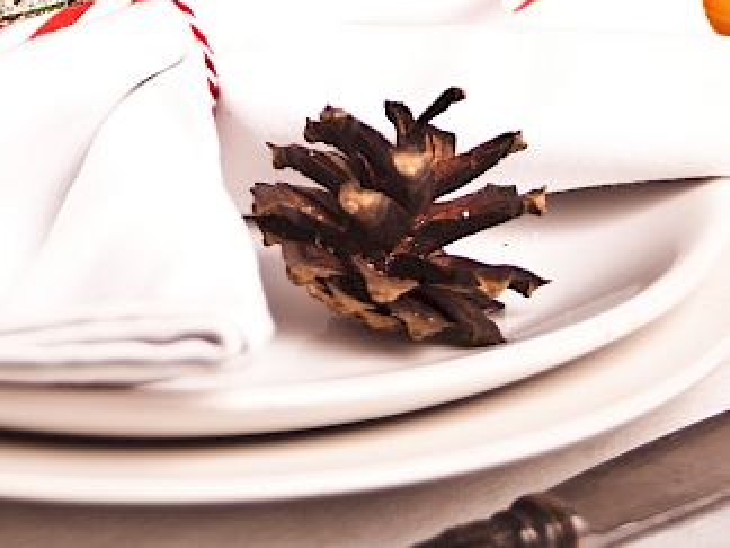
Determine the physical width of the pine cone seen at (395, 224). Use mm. 48
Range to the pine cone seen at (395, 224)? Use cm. 44.1
